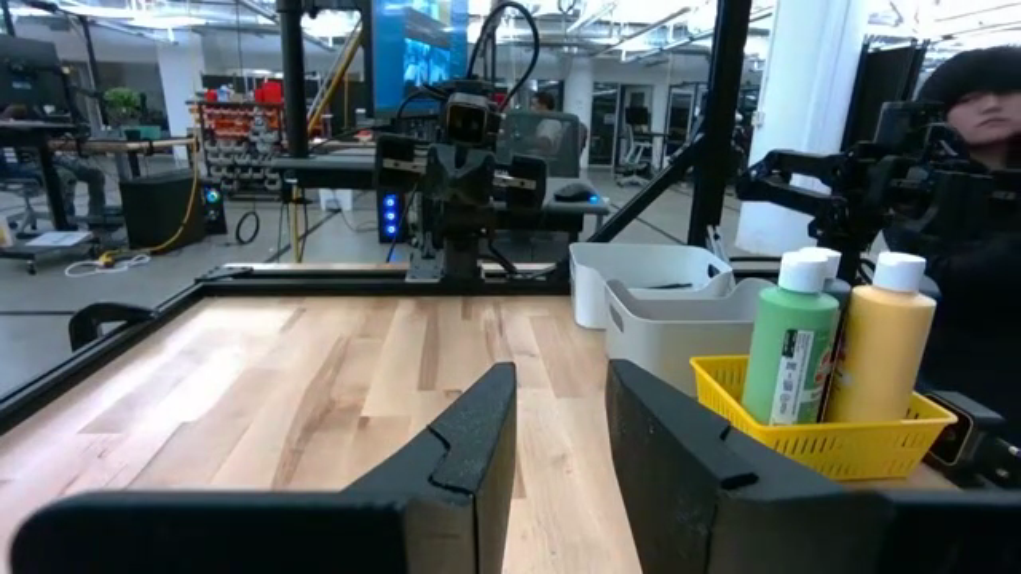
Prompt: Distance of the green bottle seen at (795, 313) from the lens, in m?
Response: 0.334 metres

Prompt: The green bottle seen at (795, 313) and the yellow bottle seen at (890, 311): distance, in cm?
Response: 6.9 centimetres

